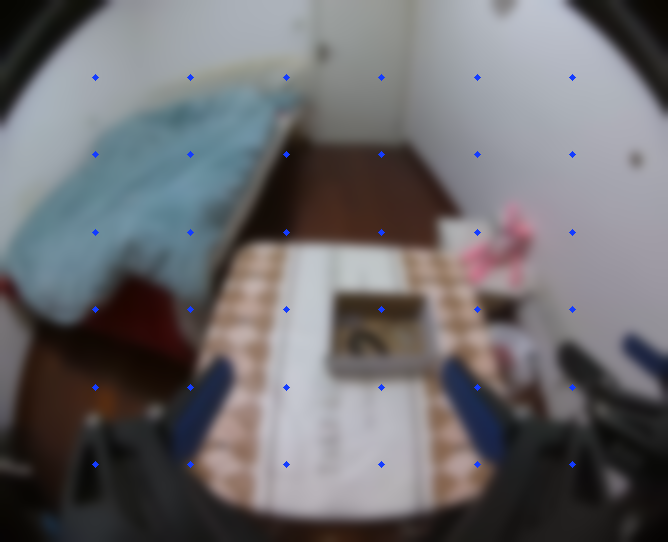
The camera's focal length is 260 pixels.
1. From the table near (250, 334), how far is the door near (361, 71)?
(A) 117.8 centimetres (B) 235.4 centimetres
(B)
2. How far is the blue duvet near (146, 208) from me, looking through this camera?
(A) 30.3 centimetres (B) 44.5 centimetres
(B)
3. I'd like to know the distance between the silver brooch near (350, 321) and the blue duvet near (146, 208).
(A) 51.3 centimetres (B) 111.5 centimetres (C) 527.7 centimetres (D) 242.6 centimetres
(A)
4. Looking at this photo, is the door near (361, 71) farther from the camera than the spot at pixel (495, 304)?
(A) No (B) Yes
(B)
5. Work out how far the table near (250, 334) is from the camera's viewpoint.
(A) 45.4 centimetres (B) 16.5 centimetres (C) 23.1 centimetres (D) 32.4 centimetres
(A)
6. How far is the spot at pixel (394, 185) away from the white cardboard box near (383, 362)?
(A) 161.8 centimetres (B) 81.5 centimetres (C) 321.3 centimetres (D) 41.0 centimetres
(A)
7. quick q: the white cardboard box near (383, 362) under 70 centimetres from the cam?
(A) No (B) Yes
(B)
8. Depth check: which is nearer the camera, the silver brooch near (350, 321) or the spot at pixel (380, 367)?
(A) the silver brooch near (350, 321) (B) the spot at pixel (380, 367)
(B)
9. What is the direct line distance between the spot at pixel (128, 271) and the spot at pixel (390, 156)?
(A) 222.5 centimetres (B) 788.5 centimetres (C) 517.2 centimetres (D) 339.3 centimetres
(A)
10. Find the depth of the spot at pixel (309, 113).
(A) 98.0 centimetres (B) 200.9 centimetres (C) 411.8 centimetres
(B)
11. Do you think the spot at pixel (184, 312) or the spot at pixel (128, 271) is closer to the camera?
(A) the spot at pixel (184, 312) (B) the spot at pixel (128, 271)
(B)
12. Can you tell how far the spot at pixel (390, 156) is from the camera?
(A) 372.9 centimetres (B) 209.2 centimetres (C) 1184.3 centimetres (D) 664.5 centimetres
(B)
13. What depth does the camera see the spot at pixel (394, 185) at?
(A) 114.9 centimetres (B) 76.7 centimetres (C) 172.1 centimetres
(C)
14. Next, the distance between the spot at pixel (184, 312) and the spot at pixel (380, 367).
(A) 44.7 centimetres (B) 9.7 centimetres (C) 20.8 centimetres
(A)
